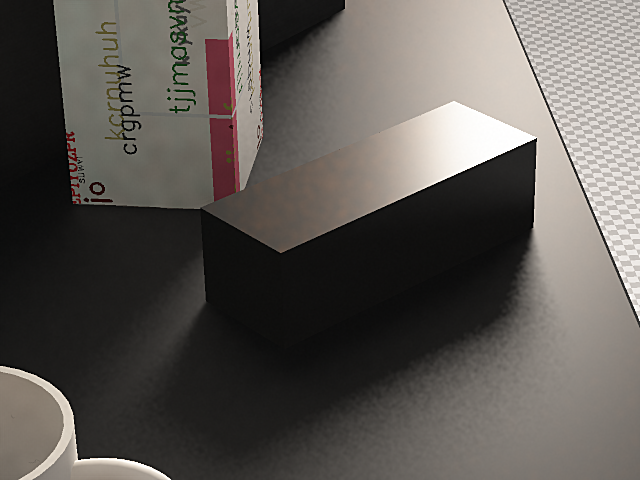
(1) Estimate the distance from the camera to the spot at pixel (257, 475). (Unit: inches) No need to be exact. Spell it out.
Solution: Twenty-seven inches
(2) So how far away from us is the spot at pixel (639, 302) in this picture? (Unit: inches) No need to be exact. Spell it out.
Solution: Eighty-six inches
(3) camera to the spot at pixel (303, 5) distance pls
(Unit: inches) No need to be exact. Spell it out.
Solution: Forty inches
(4) Say the depth of the spot at pixel (66, 11). (Unit: inches) No need to be exact. Spell it out.
Solution: Thirty-two inches
(5) Estimate the distance from the camera to the spot at pixel (26, 126). (Unit: inches) No need to be exact. Spell it out.
Solution: Thirty-four inches
(6) Which has the lower depth value, the spot at pixel (493, 412) or the spot at pixel (47, 108)?
Solution: The spot at pixel (493, 412)
(7) Tell me how far it is between the spot at pixel (303, 5) and the spot at pixel (639, 302). (Unit: inches) No need to be exact. Spell it out.
Solution: Forty-nine inches
(8) What is the Euclidean distance between the spot at pixel (257, 475) and the spot at pixel (66, 11)? (Unit: inches) No need to be exact. Spell it out.
Solution: Nine inches
